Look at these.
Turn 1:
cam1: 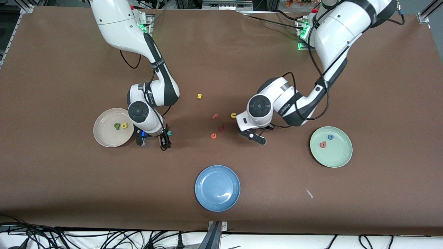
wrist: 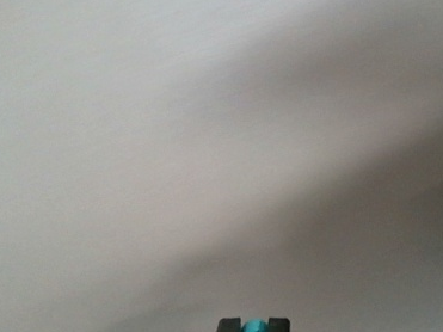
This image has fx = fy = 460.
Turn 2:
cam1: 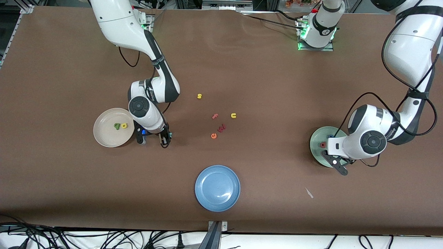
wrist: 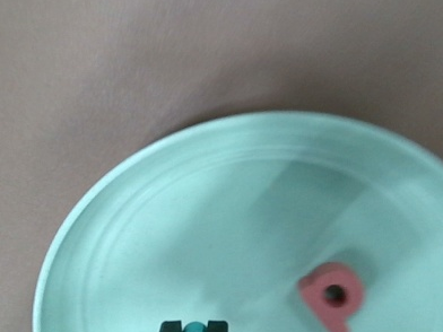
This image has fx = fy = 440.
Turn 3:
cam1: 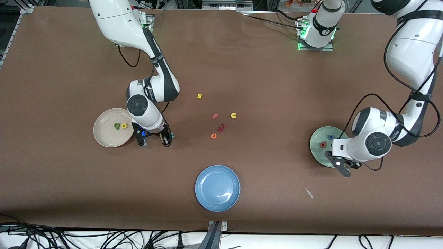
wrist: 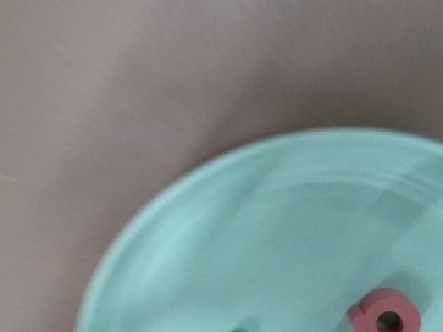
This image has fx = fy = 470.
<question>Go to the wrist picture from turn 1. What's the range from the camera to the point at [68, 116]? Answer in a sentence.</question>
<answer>The point at [68, 116] sits about 20.8 cm away.</answer>
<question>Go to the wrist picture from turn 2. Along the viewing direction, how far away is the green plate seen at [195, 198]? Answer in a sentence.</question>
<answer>Its depth is about 17.8 cm.</answer>
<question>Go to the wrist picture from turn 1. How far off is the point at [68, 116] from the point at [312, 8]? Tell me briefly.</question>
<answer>Close to 11.2 cm.</answer>
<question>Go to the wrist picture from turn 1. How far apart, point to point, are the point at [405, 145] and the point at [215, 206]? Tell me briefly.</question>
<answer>Close to 8.6 cm.</answer>
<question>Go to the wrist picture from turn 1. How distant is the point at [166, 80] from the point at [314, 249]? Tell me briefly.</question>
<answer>9.7 cm</answer>
